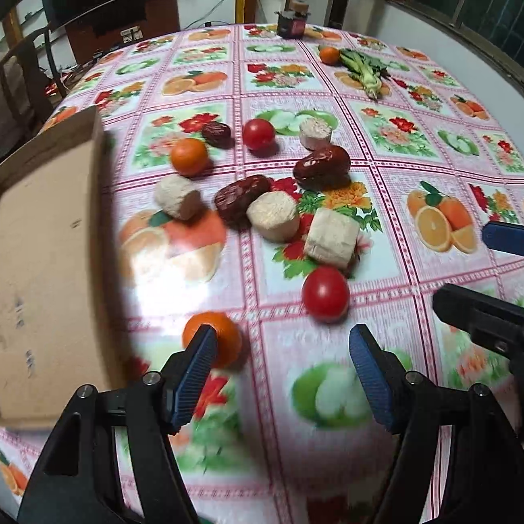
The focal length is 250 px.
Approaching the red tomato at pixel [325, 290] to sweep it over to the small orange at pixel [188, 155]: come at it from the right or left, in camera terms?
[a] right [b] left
[a] right
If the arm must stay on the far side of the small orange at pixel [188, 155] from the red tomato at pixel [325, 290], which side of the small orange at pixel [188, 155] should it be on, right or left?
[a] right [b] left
[b] left
